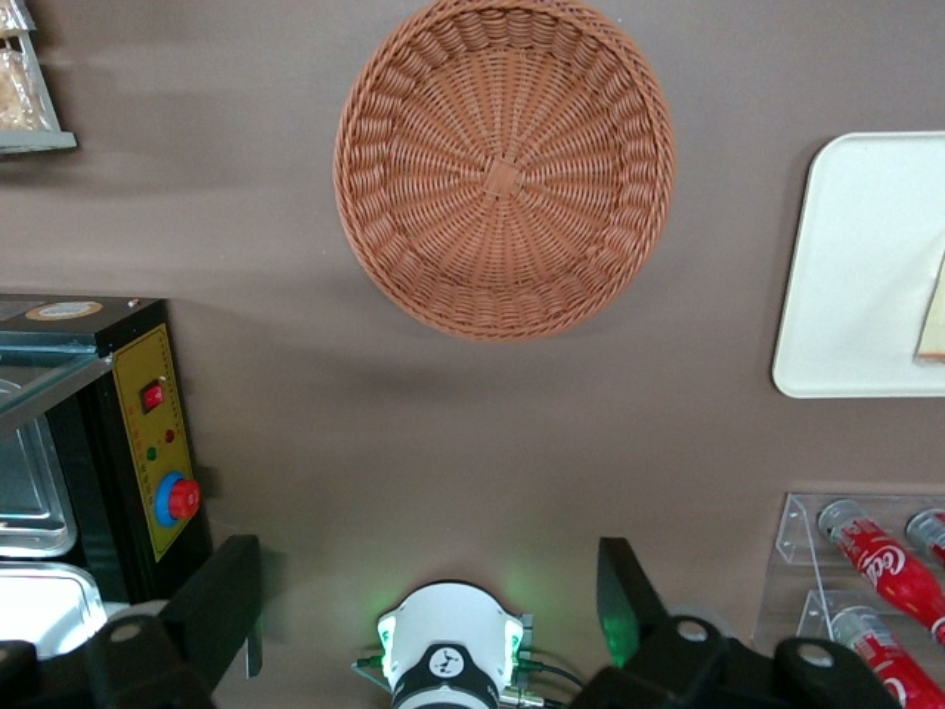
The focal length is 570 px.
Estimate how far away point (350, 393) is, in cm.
63.3
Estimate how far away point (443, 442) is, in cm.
65.4
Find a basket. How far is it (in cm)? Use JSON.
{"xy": [504, 151], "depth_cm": 52.4}
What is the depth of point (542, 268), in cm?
56.3
